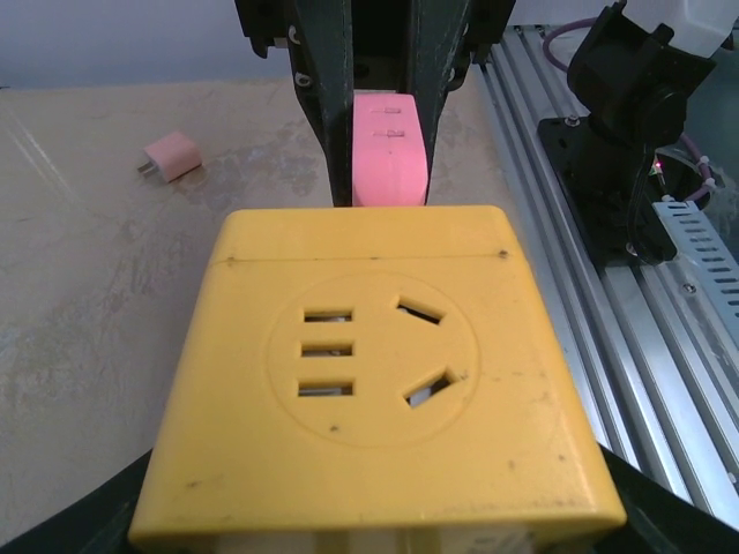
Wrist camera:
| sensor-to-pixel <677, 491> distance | 277 mm |
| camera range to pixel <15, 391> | 327 mm |
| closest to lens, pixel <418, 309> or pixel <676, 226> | Pixel <418, 309> |
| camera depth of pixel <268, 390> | 61 mm |
